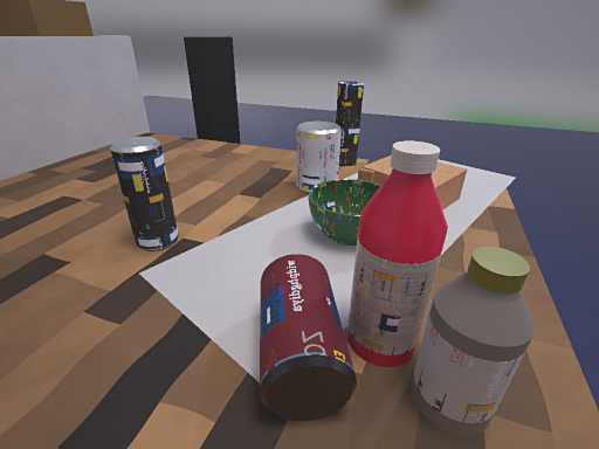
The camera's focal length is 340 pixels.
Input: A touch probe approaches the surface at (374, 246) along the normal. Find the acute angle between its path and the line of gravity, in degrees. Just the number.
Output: 90
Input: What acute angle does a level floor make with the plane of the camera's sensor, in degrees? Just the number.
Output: 61
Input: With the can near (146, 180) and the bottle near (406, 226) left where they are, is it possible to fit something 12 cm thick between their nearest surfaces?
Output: Yep.
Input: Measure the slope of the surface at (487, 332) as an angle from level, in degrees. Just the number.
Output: 57
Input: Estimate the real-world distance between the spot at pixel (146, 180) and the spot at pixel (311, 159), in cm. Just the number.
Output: 26
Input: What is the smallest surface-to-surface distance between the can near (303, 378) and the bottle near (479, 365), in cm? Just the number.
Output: 5
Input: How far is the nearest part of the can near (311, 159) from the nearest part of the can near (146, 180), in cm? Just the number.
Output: 22
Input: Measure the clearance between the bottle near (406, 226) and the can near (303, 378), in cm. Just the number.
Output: 1
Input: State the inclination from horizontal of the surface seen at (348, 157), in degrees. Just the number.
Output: 90
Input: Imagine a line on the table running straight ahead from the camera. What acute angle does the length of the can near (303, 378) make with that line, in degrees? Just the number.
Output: 6
